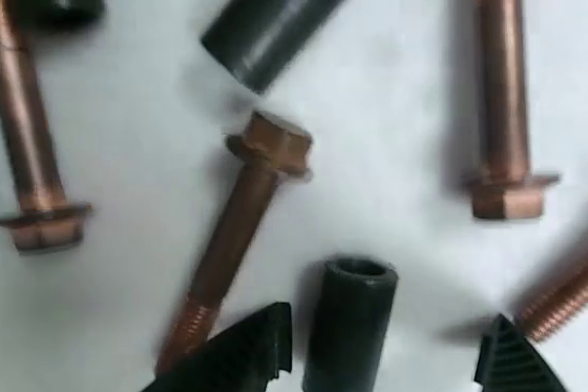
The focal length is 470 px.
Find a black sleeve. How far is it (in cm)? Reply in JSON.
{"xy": [349, 332], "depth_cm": 10.7}
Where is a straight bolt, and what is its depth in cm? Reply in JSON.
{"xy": [504, 105], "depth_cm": 9.7}
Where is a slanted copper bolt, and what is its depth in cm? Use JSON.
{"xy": [231, 236], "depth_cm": 10.9}
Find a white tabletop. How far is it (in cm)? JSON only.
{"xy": [411, 189], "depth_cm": 11.1}
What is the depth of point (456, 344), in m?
0.12
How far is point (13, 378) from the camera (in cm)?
13.1
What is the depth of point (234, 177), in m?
0.11
